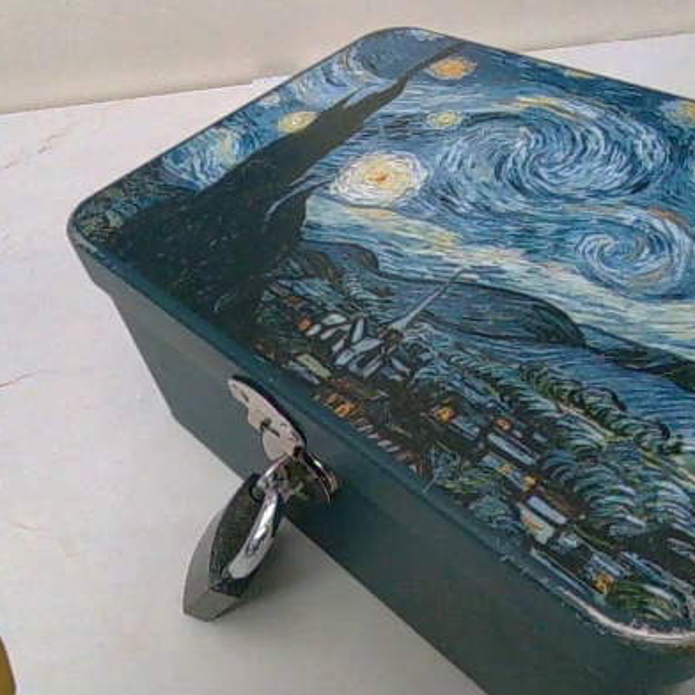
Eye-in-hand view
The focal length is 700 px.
- Gripper shoves the lid sideways, camera view: which way does it go, left or right?
- Right
- If this image is rotated 90 degrees counterclockwise, would the lid end up above or below the gripper?
- Above
